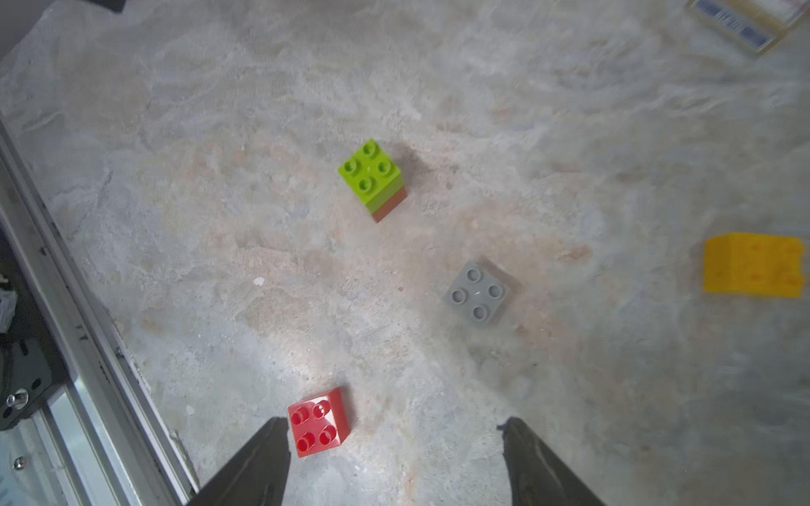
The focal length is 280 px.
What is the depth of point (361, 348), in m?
0.214
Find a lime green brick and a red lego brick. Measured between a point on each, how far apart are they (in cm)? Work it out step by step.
Lime green brick: pixel (372, 176), depth ≈ 19.1 cm
Red lego brick: pixel (319, 422), depth ≈ 19.2 cm
Gap in the image plane ≈ 15.9 cm
Depth gap = 19.2 - 19.1 = 0.1 cm
Straight-line distance = √(gap in the image plane² + depth gap²) = √(15.9² + 0.1²) = 15.9 cm
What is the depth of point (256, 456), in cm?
7.1
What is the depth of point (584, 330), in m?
0.190
